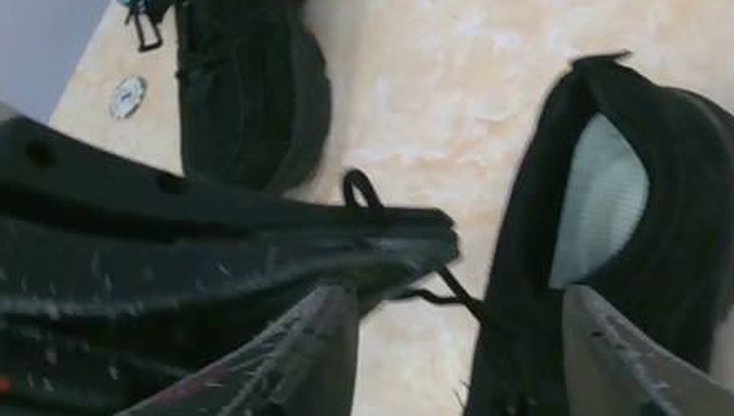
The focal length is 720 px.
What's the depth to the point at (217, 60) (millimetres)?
Approximately 457 millimetres.
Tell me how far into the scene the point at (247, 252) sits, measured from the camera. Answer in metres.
It's 0.196 metres away.
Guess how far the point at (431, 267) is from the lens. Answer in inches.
The point at (431, 267) sits about 8.3 inches away.
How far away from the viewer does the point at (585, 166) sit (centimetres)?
28.3 centimetres from the camera.
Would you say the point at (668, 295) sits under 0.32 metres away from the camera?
Yes
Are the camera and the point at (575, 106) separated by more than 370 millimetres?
No
